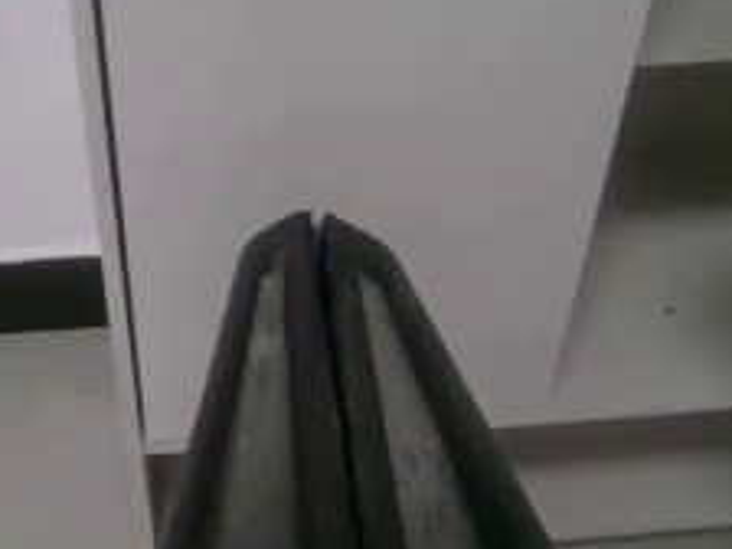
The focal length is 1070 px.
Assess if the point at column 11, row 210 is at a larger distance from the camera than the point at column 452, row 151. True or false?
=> true
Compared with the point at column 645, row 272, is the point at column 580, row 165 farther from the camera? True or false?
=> false
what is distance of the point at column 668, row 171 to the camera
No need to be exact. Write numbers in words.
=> seven hundred thirty-four millimetres
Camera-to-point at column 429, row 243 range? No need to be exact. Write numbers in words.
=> four hundred eighty-three millimetres
